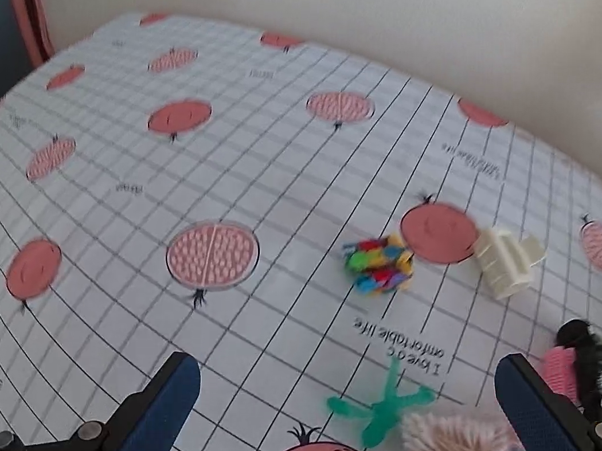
Is a finger opening of 0.02 m too small for the multicoloured toy at (x=380, y=266)? Answer: yes
Hey, the place where the multicoloured toy at (x=380, y=266) is: how would the translucent teal toy at (x=383, y=414) have to move to get there, in the camera's left/right, up/down and forward/back? [m] Answer: 0.002 m to the left, 0.094 m up, 0.019 m forward
